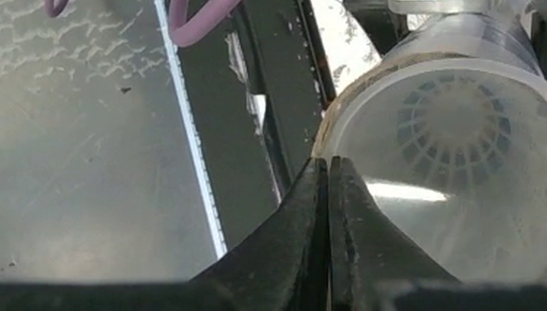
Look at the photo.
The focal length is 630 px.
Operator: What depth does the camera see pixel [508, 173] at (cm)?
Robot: 17.1 cm
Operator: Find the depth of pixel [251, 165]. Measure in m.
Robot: 0.571 m
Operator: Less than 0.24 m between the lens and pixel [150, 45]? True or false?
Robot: false
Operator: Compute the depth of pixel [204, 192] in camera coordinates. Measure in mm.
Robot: 586 mm
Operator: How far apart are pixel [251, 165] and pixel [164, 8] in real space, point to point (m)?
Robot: 0.167 m
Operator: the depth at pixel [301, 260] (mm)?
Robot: 86 mm
